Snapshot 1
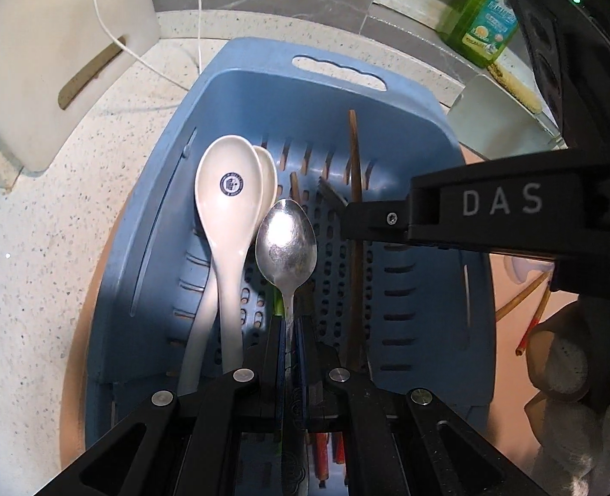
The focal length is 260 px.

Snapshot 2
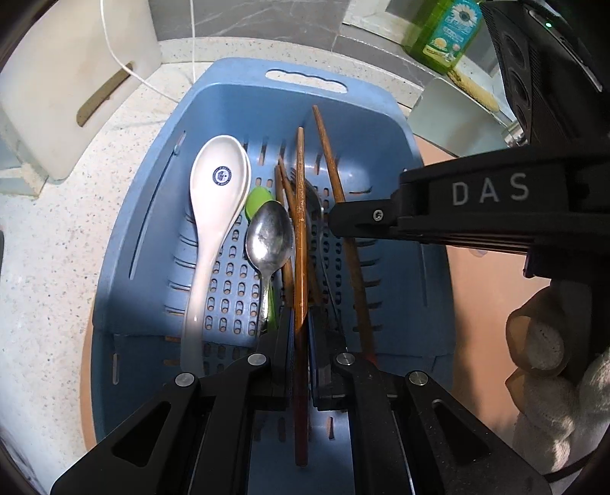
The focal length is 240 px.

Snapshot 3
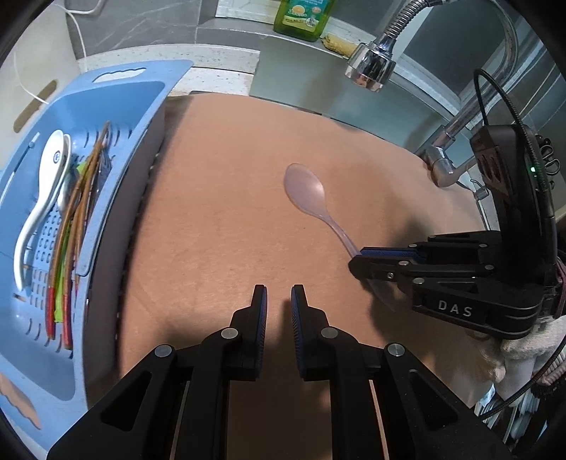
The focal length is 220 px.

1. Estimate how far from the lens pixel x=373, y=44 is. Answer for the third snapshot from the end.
The depth is 27.2 centimetres.
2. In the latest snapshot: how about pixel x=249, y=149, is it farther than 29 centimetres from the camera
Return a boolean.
False
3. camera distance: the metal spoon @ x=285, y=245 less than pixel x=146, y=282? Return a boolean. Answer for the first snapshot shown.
False
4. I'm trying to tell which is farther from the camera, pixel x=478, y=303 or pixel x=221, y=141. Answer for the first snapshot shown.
Pixel x=221, y=141 is deeper.
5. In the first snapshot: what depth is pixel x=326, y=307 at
Maybe 17.0 centimetres.
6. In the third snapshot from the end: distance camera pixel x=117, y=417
7.0 centimetres from the camera.
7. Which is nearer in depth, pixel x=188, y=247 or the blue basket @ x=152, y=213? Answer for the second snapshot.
The blue basket @ x=152, y=213, it seems.
